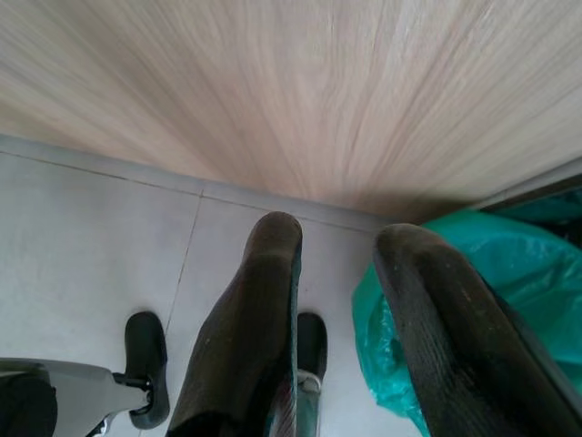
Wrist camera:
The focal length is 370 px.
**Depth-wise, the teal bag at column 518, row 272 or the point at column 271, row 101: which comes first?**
The point at column 271, row 101

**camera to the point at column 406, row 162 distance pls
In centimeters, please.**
32.0 cm

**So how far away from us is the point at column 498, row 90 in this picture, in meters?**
0.180 m

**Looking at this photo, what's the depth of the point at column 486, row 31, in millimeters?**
144 mm

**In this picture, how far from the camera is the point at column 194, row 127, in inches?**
13.9 in

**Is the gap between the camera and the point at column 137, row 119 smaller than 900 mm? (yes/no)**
Yes

